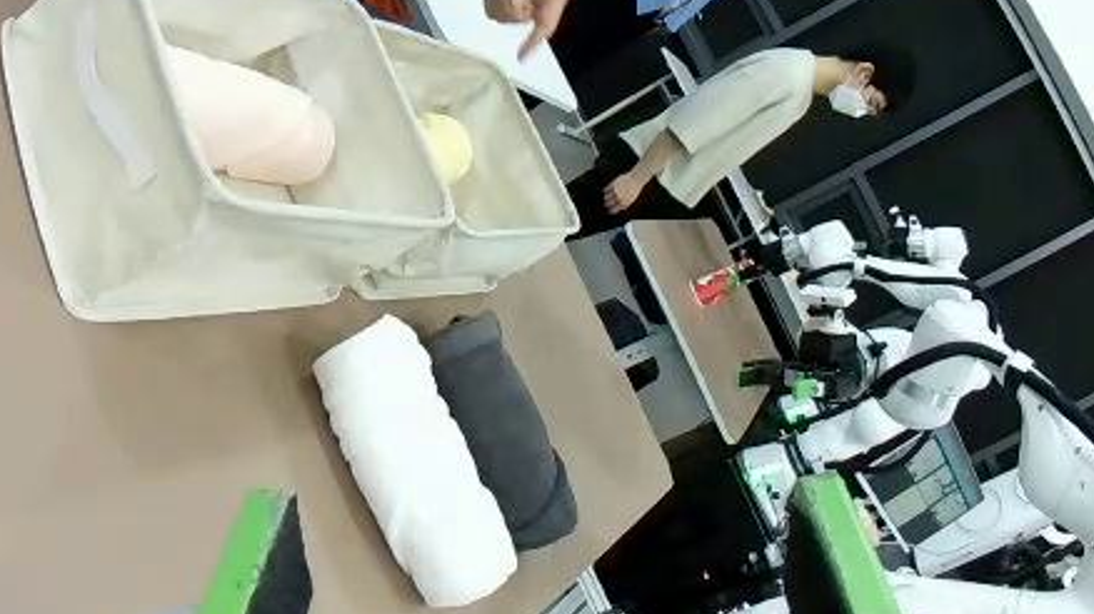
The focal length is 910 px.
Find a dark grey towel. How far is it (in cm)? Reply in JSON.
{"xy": [483, 393], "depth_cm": 75.3}
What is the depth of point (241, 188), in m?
0.68
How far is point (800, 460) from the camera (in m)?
2.07
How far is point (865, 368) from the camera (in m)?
1.14
